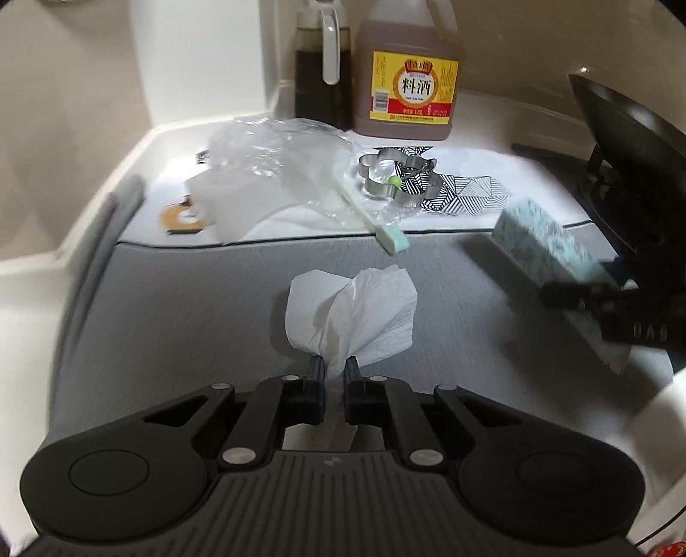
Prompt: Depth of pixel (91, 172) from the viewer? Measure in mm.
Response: About 206 mm from the camera.

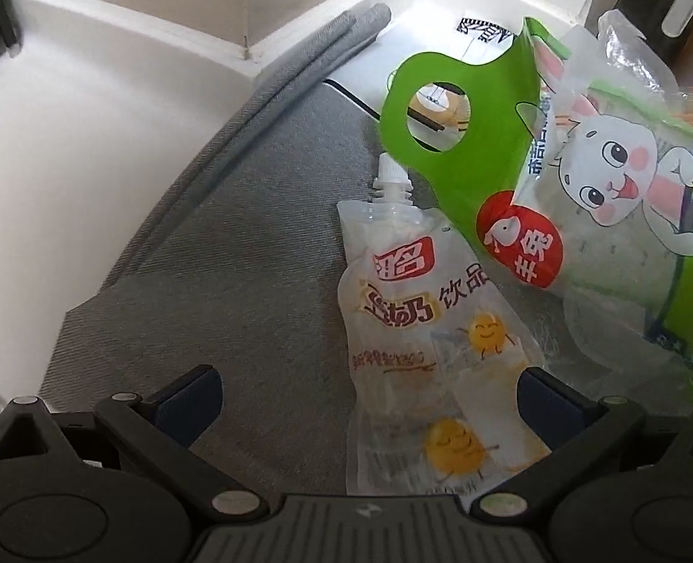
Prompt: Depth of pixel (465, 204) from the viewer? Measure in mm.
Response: About 193 mm from the camera.

